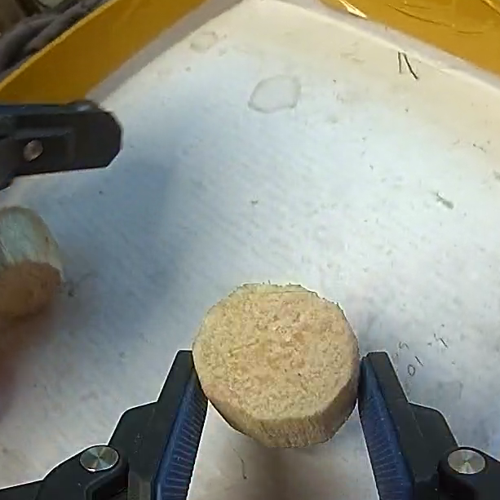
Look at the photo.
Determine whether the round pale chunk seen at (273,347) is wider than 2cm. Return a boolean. true
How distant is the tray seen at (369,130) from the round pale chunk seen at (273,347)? Somewhere around 11.1cm.
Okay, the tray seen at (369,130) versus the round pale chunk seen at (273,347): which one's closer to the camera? The round pale chunk is in front.
